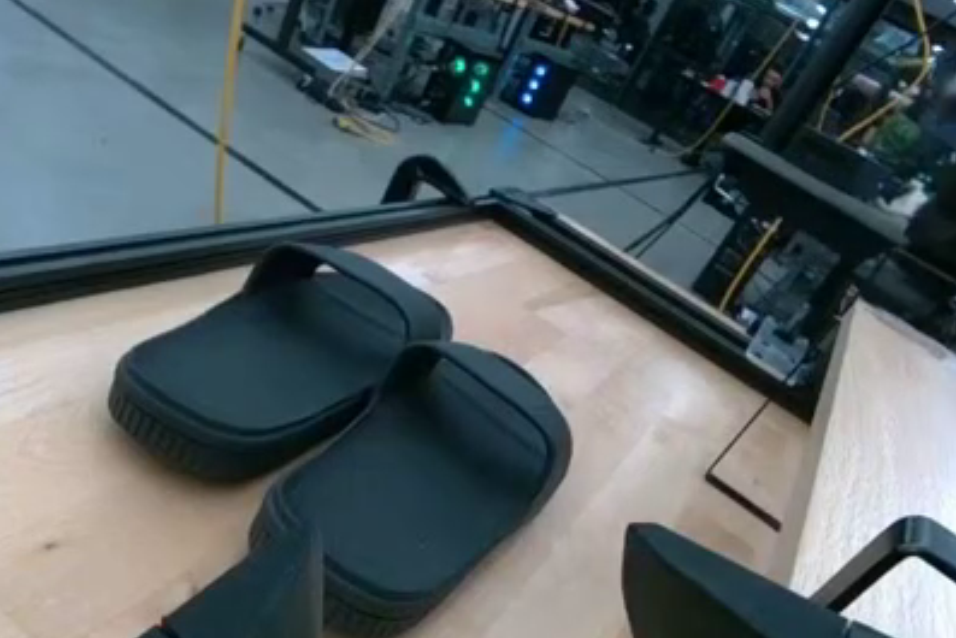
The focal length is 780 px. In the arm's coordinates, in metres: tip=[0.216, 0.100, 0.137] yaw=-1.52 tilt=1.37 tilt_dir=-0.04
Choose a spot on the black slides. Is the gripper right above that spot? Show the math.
Black slides: pixel (355, 436)
Where the gripper would land: below the picture
Gap right in the picture ≈ 0.022 m
Gap up in the picture ≈ 0.209 m
Picture right, in the arm's axes = (cos(yaw), sin(yaw)) = (cos(-1.52), sin(-1.52)) = (0.051, -0.999)
Picture up, in the arm's axes = (-sin(yaw), cos(yaw)) = (0.999, 0.051)
Move = gap right × picture right + gap up × picture up = 0.022 × (0.051, -0.999) + 0.209 × (0.999, 0.051) = (0.210, -0.011) m
Target = tip + move = (0.216, 0.100) + (0.210, -0.011) = (0.426, 0.089) m
Length of the move = √(0.210² + (-0.011)²) = 0.210 m
Lined up (within 0.02 m)? 0.210 ≥ 0.02, so no
